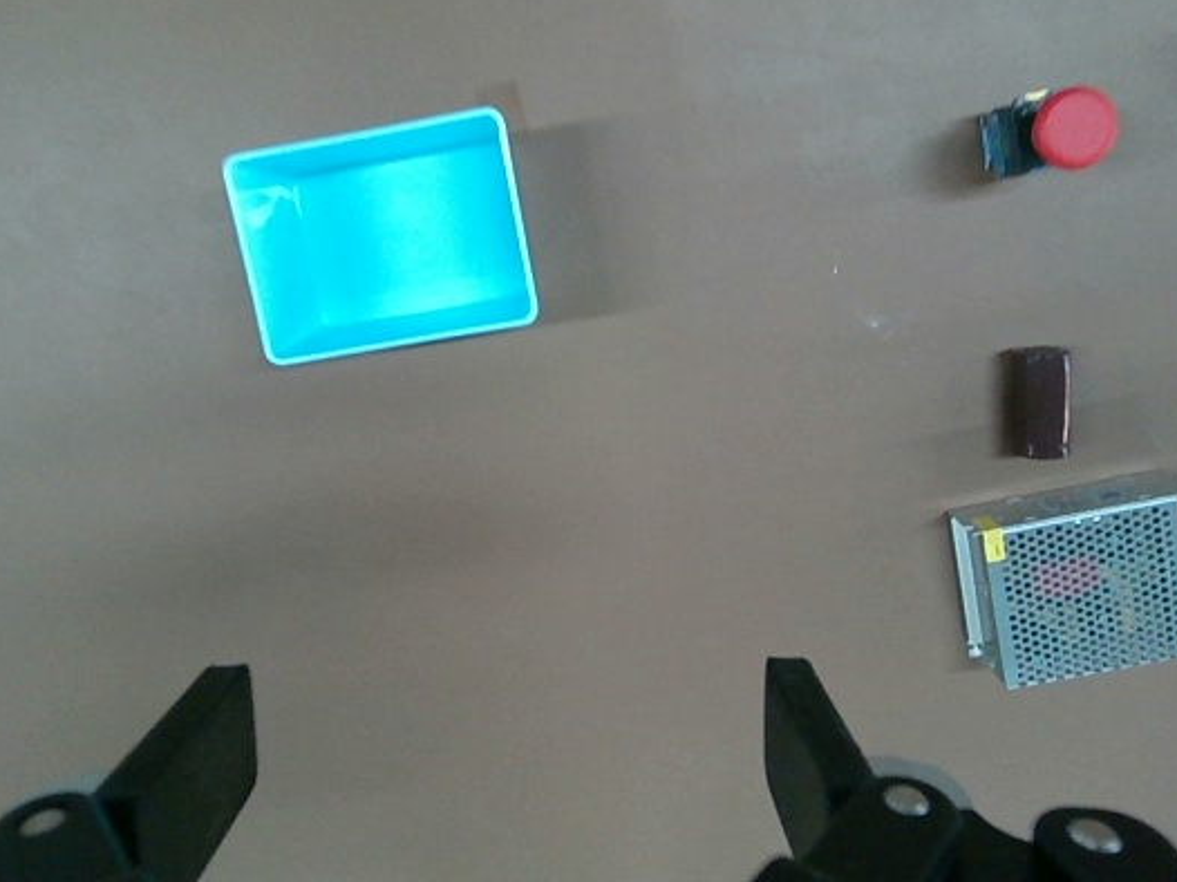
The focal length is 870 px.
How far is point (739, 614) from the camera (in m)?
0.539
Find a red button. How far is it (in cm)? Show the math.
Pixel: (1077, 122)
Edge pixels: (1032, 128), (1117, 128)
Apparent size = 1117 - 1032 = 85 px
Physical size ≈ 4.1 cm
Depth = focal length × physical size / apparent size = 870 × 4.1 / 85 = 42.0 cm
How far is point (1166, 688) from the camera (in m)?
0.537
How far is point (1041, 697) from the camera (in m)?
0.541
